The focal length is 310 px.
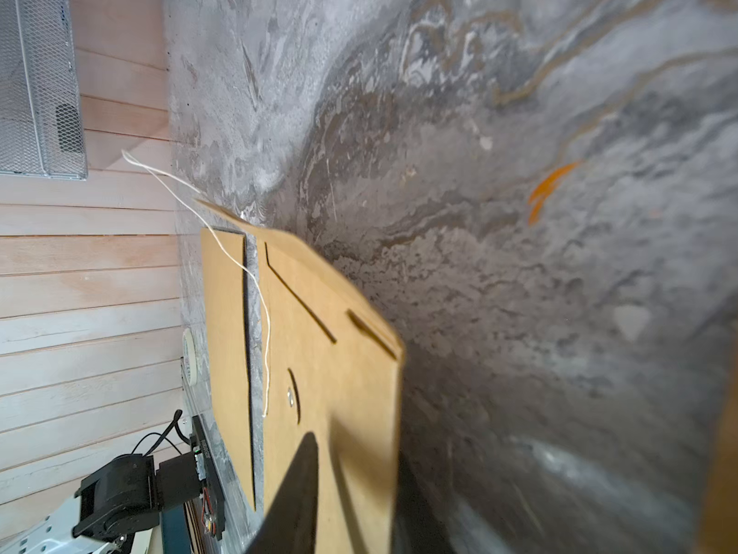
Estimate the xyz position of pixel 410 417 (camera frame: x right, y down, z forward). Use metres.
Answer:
(0.014, 0.045, 0.108)

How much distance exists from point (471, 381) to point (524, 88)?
6.8 cm

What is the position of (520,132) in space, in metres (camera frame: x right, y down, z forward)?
(0.034, -0.030, 0.071)

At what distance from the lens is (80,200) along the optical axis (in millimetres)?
545

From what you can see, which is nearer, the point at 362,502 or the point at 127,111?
the point at 362,502

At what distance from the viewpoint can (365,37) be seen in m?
0.109

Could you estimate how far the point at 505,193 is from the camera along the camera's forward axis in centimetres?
7.5

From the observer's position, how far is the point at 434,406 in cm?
9.8

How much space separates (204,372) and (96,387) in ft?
1.185

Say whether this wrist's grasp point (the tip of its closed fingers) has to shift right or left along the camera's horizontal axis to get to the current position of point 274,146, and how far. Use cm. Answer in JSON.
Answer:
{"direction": "left", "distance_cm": 5.1}

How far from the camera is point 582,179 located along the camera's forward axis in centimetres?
6.3

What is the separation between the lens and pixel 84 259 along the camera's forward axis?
565 millimetres

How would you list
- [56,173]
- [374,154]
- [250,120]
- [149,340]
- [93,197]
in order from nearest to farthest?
1. [374,154]
2. [250,120]
3. [56,173]
4. [93,197]
5. [149,340]

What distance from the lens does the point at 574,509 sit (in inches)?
2.74

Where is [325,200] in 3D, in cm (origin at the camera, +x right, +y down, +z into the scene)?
(-2.0, -3.3, 14.0)

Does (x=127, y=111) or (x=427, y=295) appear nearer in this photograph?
(x=427, y=295)

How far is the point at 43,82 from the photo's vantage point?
1.446ft

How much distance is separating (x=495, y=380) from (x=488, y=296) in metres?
0.020

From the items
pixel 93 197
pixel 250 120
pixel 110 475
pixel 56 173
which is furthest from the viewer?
pixel 93 197

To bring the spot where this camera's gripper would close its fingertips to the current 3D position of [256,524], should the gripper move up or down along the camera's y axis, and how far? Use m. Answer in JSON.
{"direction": "down", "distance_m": 0.162}

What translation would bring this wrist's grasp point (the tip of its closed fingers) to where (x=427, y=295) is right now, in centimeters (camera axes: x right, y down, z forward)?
(2.3, -4.4, 0.1)

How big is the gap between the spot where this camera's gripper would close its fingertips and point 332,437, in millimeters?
21

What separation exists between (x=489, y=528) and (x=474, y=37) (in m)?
0.119

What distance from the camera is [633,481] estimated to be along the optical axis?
61mm

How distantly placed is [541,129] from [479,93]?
0.062 ft

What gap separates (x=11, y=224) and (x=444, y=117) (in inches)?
30.20
